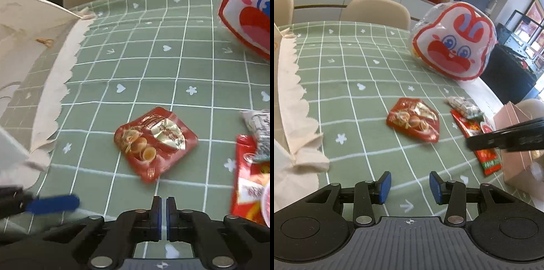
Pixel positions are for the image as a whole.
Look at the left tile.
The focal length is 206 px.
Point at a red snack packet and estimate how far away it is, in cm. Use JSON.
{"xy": [156, 143], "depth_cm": 21.1}
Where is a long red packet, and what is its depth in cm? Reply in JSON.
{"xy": [245, 187], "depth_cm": 18.4}
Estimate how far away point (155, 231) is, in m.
0.088
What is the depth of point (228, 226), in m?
0.082
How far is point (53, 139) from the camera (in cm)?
25.5
